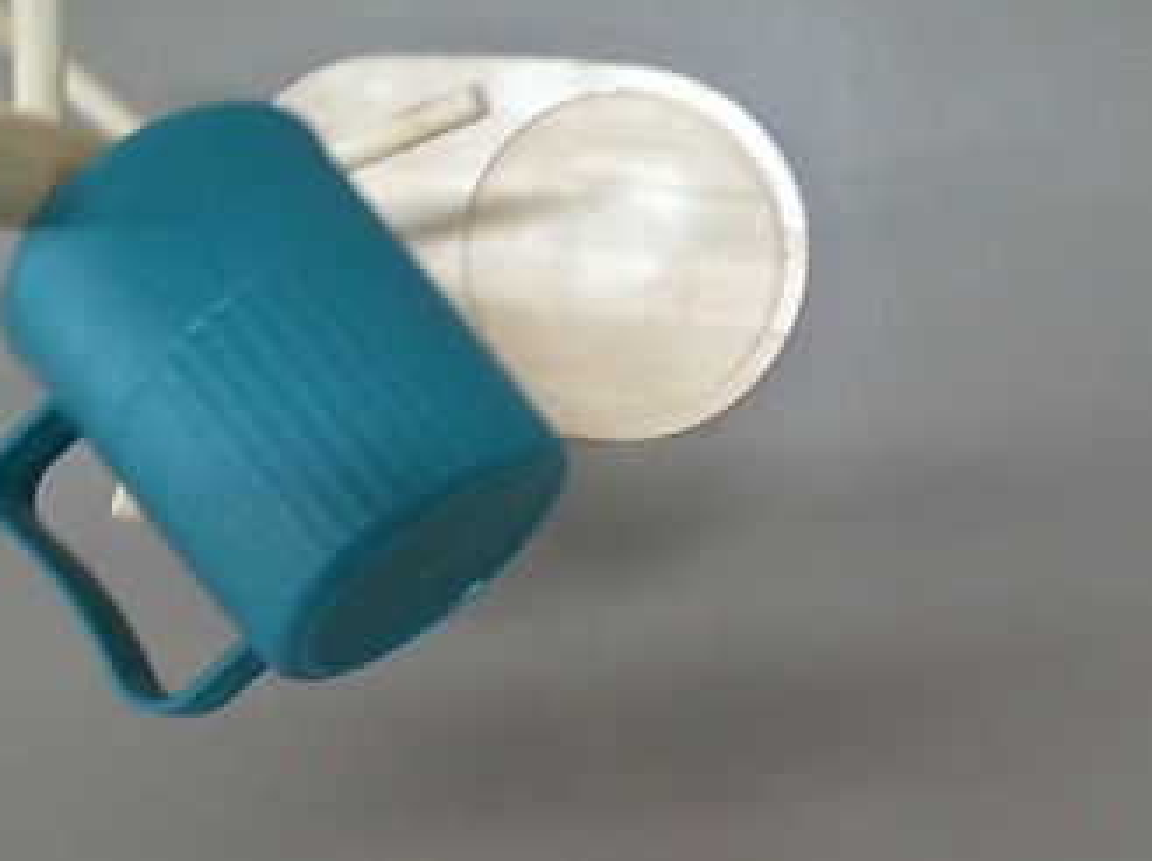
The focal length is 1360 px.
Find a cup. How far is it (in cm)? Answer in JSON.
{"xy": [222, 323], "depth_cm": 26.0}
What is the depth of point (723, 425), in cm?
52.0
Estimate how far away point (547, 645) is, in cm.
53.9
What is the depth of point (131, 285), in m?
0.261
